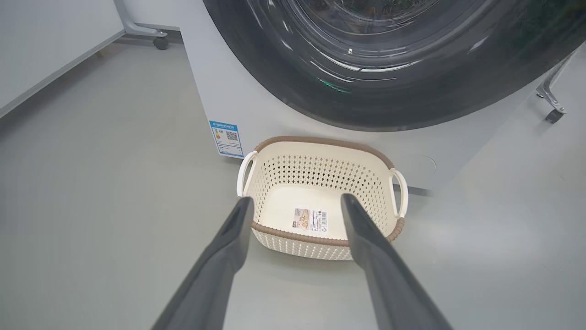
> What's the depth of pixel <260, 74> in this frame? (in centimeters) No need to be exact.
37 cm
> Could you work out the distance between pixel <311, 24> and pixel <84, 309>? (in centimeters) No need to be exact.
58 cm
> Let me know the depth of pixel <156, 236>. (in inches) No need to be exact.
17 in
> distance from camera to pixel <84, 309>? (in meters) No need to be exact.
0.34 m
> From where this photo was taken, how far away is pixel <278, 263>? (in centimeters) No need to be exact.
46 cm
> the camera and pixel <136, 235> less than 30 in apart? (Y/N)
Y
